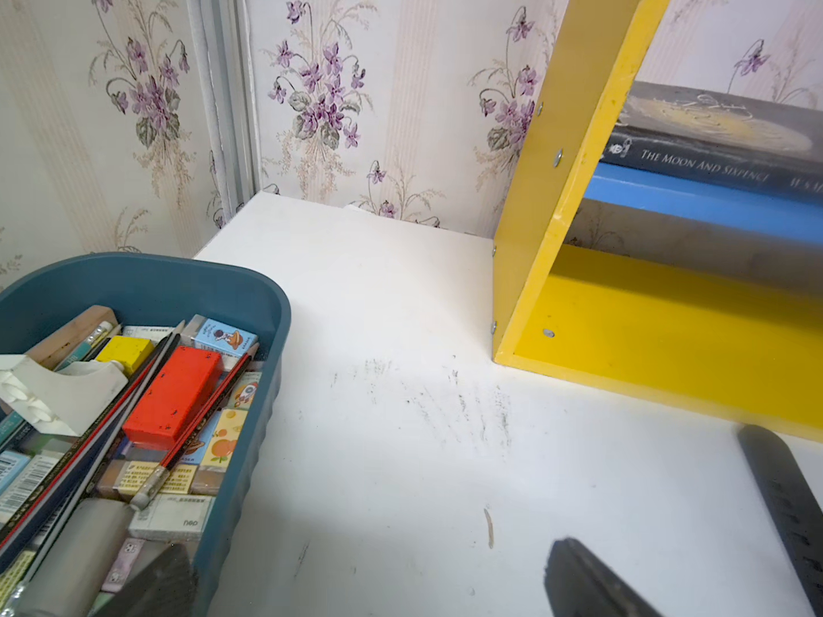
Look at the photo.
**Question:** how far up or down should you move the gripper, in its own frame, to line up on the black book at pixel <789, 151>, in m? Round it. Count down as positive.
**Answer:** -0.08

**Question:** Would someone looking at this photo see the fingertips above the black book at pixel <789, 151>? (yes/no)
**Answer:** No

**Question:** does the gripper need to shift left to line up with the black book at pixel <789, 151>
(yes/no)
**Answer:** No

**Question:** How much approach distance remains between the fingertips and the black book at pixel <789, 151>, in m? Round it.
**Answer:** 0.18

